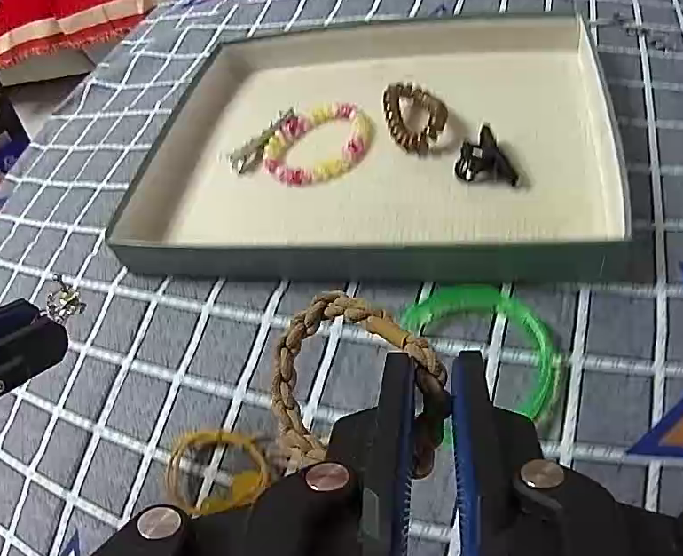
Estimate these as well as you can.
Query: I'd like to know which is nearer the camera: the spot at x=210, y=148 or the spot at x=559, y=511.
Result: spot at x=559, y=511
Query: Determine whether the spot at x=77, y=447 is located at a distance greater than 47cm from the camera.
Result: Nope
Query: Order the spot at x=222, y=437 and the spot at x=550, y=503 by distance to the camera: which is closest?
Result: spot at x=550, y=503
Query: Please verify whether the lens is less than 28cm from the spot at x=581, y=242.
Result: Yep
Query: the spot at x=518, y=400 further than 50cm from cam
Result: Nope
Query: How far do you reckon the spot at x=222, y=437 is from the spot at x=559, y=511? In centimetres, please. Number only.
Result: 20.9
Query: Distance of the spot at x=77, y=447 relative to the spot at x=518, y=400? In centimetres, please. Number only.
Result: 23.4
